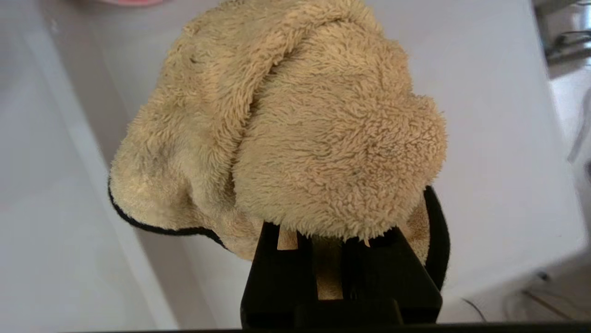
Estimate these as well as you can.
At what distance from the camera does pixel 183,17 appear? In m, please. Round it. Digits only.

0.25

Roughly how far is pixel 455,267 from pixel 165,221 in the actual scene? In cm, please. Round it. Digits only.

28

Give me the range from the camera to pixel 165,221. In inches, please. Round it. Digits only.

4

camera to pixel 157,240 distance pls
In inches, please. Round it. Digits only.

9

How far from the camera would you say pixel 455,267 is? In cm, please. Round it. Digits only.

29

